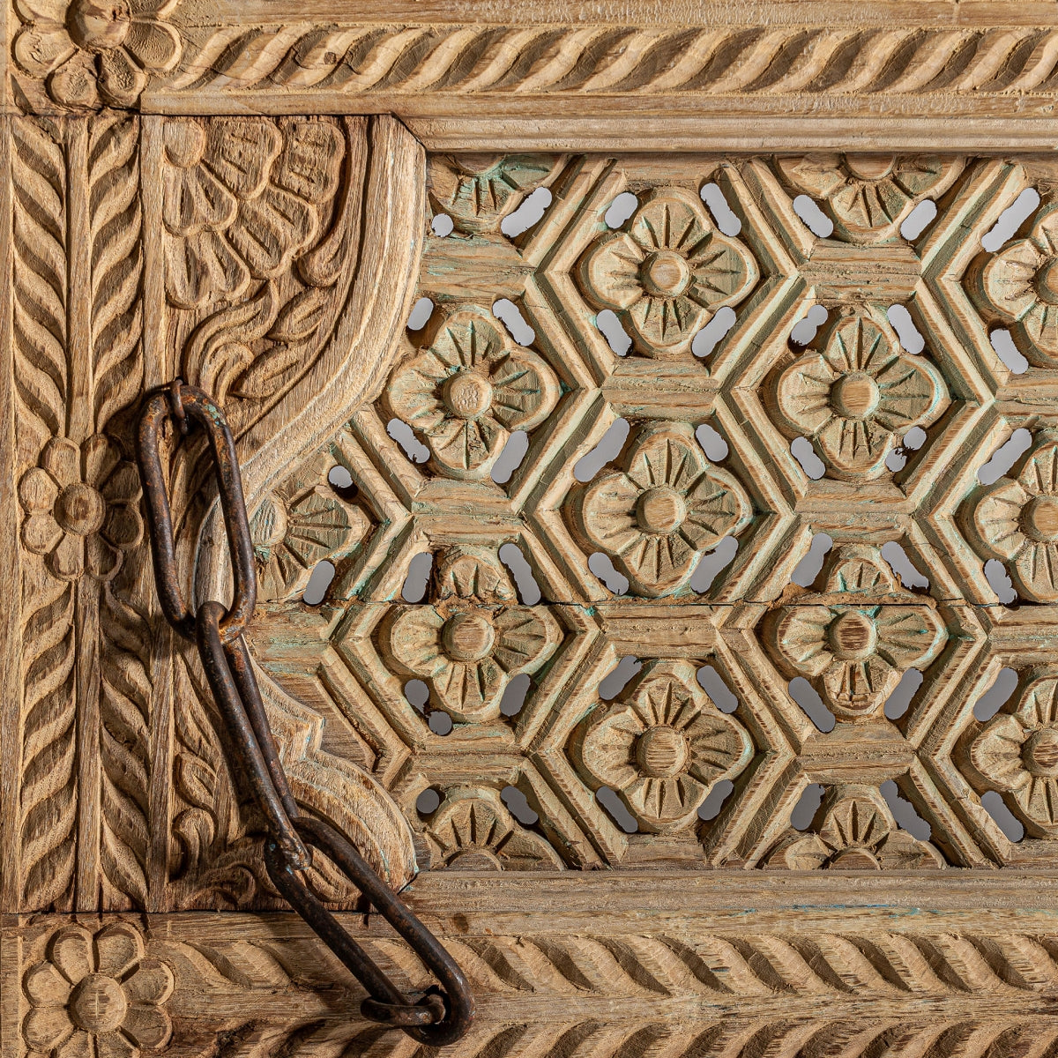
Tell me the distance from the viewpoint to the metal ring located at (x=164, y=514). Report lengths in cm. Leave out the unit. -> 42.7
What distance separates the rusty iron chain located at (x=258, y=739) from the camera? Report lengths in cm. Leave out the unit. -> 42.9
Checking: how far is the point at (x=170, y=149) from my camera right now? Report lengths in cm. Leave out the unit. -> 43.7
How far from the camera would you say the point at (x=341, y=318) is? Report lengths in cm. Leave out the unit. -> 44.2
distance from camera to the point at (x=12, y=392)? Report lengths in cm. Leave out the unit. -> 44.0
